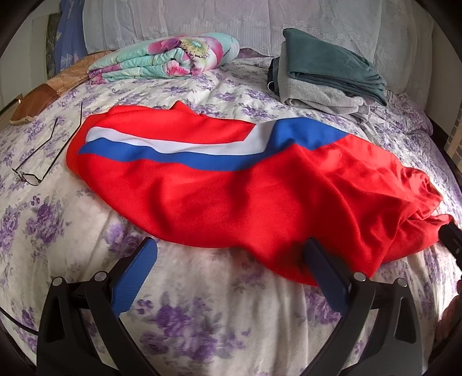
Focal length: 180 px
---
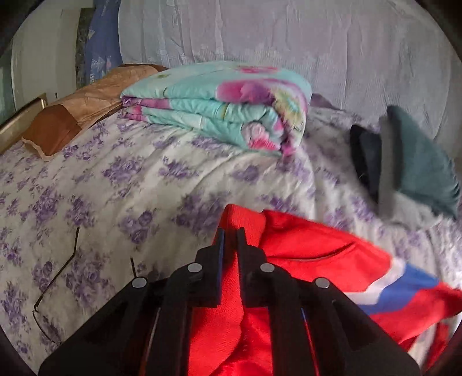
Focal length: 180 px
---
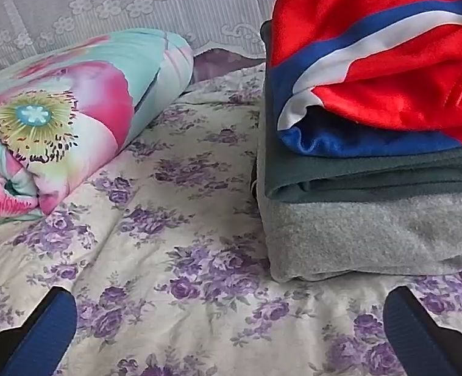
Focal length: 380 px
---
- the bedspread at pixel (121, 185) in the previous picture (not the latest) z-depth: 8.2 in
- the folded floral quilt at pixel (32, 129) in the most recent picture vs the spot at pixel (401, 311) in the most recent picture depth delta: 7.8 in
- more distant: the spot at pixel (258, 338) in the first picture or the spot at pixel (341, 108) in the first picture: the spot at pixel (341, 108) in the first picture
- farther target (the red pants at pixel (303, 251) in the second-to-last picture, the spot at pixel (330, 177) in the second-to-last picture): the spot at pixel (330, 177) in the second-to-last picture
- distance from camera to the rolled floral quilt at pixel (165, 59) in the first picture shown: 13.0 in
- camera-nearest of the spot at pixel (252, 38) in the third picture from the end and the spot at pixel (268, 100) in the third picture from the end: the spot at pixel (268, 100) in the third picture from the end
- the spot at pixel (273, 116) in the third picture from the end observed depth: 10.2 in
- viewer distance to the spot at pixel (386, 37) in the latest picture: 8.0 in
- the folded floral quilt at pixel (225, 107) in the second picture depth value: 11.3 in
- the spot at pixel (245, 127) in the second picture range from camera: 10.9 in
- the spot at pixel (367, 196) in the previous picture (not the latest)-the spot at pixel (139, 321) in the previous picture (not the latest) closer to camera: the spot at pixel (139, 321) in the previous picture (not the latest)
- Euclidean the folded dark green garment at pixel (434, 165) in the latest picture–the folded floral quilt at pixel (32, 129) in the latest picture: 12.2 in
